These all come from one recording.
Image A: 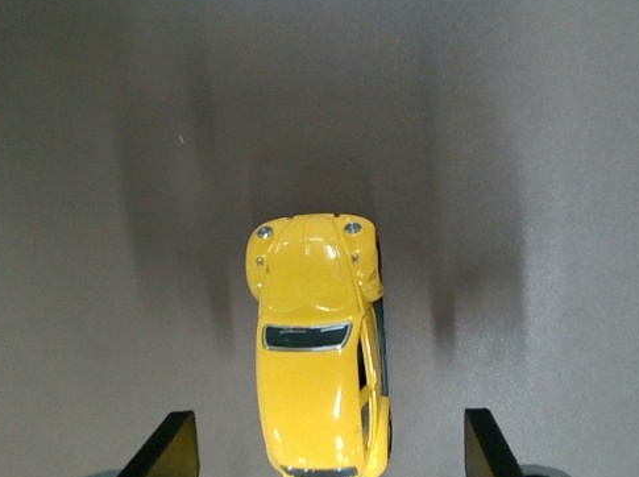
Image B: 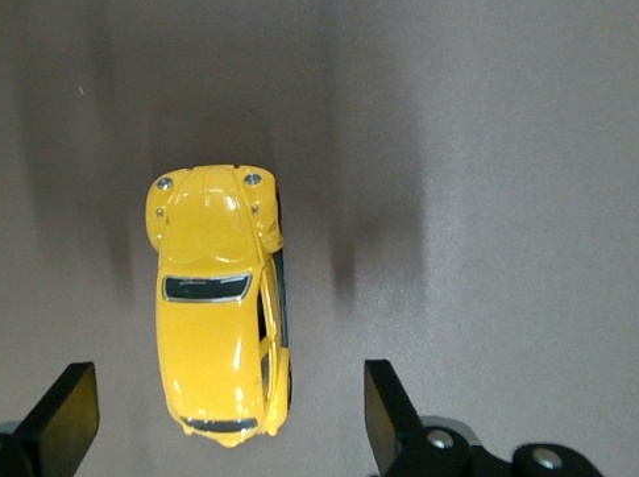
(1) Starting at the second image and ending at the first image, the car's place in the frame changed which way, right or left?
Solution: right
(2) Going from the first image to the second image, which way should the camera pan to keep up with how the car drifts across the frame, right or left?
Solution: left
